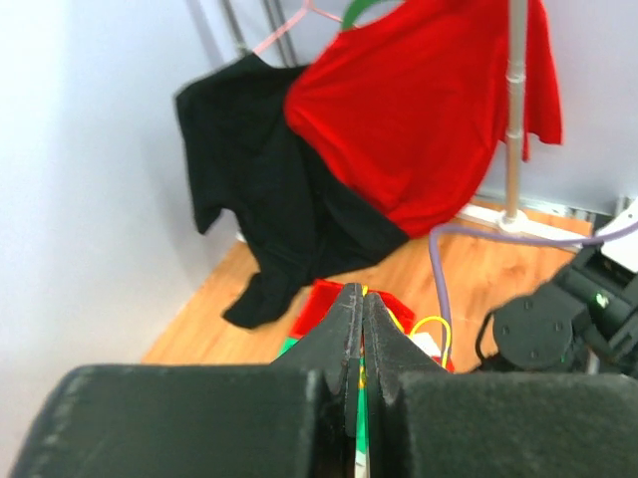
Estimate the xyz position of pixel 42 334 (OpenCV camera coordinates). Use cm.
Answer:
(-41.2, 14.3, 68.5)

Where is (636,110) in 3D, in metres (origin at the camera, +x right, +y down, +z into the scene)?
(0.539, -0.220, 0.674)

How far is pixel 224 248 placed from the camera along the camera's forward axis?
0.978 metres

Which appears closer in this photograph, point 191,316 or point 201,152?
point 201,152

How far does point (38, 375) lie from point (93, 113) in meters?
0.408

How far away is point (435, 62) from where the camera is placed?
661 millimetres

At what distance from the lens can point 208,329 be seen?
2.824 ft

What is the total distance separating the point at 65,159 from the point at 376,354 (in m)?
0.697

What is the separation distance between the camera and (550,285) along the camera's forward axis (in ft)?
1.026

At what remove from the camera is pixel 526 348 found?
0.305 metres

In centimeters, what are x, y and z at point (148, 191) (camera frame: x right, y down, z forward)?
(-29.5, -8.2, 78.3)

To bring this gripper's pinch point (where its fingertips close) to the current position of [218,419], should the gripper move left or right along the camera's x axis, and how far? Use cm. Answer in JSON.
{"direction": "left", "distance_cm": 2.3}

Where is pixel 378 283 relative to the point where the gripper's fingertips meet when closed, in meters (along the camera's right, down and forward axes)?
(0.103, 0.067, 0.689)

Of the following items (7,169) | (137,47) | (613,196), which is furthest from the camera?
(613,196)

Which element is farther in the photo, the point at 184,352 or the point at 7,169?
the point at 184,352

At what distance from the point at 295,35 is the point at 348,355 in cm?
98.4

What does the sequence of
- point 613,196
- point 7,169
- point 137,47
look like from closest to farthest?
point 7,169 < point 137,47 < point 613,196

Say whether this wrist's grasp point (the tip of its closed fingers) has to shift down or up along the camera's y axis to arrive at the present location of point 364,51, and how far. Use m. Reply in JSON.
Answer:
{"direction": "up", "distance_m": 0.303}

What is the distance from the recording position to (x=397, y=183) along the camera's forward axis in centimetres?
86.6

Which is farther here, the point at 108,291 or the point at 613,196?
the point at 613,196

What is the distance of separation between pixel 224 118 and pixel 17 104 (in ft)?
0.841

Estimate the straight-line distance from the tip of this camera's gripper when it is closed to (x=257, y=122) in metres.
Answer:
0.605

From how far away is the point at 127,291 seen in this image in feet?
2.609

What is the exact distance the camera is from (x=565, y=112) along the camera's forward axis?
73.8cm

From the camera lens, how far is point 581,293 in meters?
0.358

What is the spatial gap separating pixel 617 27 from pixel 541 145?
25.1cm

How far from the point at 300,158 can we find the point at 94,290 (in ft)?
1.334
